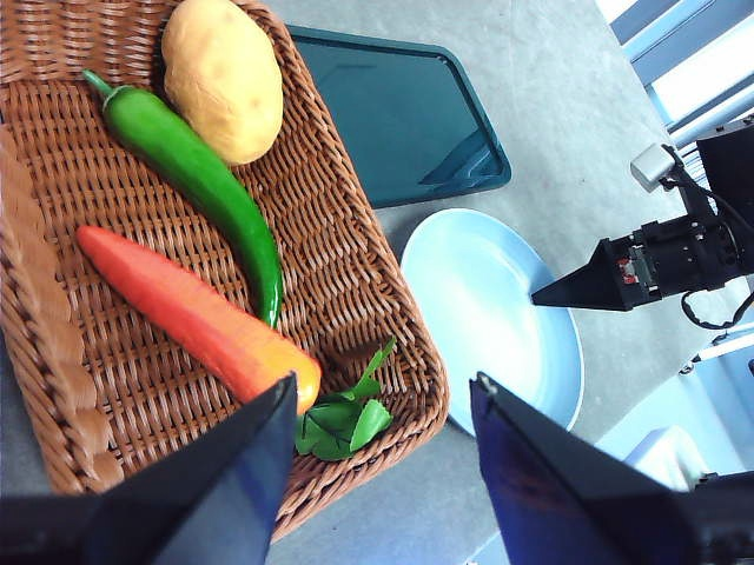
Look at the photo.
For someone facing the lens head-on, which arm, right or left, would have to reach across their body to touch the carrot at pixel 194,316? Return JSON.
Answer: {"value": "left"}
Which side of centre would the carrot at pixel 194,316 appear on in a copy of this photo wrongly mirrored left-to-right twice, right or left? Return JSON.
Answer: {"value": "left"}
